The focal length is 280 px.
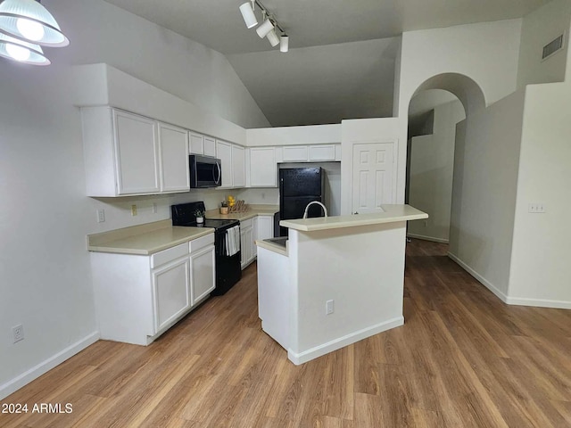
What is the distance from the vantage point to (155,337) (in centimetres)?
251

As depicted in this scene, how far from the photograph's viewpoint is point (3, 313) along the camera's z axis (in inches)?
72.8

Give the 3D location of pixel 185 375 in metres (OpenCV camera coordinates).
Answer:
(-0.74, 1.20, 2.06)

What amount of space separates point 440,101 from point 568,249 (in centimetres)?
449

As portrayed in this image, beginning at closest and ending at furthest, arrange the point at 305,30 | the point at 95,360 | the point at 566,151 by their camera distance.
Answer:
the point at 95,360 → the point at 566,151 → the point at 305,30

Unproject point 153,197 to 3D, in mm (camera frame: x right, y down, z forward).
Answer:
(-1513, -190, 3189)

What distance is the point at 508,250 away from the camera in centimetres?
320

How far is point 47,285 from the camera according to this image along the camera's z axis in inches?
83.9

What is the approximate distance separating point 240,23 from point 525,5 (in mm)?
3395

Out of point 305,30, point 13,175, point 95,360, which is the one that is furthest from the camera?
point 305,30

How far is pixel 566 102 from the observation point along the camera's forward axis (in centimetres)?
284

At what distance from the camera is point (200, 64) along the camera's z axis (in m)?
3.98

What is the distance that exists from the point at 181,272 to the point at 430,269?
3781 mm

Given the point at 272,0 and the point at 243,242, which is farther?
the point at 243,242

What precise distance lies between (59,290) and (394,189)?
13.5 ft

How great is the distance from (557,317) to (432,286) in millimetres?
1207

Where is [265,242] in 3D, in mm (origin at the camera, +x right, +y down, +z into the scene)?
(-179, 258, 2469)

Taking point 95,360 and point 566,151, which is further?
point 566,151

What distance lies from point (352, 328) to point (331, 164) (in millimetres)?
3655

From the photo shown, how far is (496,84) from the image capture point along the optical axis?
12.3 feet

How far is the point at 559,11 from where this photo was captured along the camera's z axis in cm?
300

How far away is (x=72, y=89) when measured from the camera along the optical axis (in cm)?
221

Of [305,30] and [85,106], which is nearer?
[85,106]
